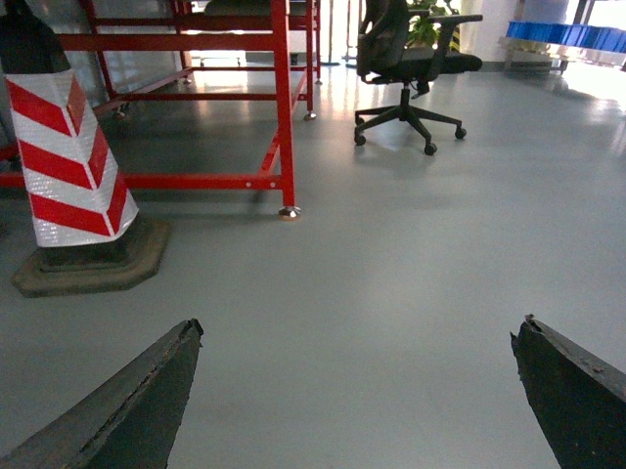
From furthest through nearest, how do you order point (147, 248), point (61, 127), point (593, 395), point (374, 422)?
1. point (147, 248)
2. point (61, 127)
3. point (374, 422)
4. point (593, 395)

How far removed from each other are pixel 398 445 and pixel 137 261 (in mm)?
819

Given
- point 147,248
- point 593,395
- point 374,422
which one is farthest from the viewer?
point 147,248

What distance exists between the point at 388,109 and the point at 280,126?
1146 millimetres

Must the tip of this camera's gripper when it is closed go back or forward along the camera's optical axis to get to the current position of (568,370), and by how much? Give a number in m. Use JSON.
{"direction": "back", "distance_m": 0.023}

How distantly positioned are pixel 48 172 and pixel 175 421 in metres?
1.08

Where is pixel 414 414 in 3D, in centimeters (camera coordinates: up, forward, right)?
(-32.4, 72.9, 18.0)

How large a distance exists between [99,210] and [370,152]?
1.30 meters

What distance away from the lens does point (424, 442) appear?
687 millimetres

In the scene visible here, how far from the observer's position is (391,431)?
702mm

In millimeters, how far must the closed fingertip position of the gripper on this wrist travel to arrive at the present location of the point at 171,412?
47

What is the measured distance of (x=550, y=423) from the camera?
8.6 cm

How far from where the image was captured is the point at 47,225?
1.00 meters

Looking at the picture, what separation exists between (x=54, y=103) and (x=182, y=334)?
1038 millimetres

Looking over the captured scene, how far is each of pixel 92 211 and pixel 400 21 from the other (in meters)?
1.49

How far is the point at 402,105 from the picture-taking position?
206.6 cm

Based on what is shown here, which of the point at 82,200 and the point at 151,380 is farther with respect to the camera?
the point at 82,200

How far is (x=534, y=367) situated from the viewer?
90 mm

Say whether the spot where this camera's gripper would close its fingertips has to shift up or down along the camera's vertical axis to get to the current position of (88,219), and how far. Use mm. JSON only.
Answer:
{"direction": "up", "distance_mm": 82}

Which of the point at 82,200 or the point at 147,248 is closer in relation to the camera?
the point at 82,200

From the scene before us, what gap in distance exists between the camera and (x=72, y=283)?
1.00 m

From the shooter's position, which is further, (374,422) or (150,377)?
(374,422)

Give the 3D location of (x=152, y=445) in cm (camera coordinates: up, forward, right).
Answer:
(-4.2, 8.1, -3.4)

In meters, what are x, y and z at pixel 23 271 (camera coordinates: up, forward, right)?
(-0.078, 1.048, -0.791)

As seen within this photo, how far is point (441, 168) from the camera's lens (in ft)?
5.77

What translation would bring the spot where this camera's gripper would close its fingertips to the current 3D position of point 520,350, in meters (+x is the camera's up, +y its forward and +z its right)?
(-0.004, -0.004, 0.042)

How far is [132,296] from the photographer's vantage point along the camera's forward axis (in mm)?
1002
